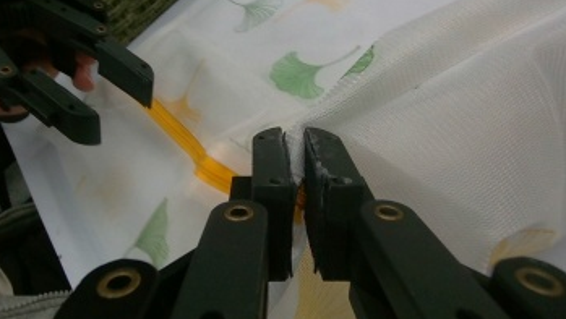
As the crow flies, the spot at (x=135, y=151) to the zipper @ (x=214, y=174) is 0.075 meters.
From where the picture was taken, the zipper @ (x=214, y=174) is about 0.217 meters away.
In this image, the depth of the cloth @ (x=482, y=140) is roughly 0.135 meters.
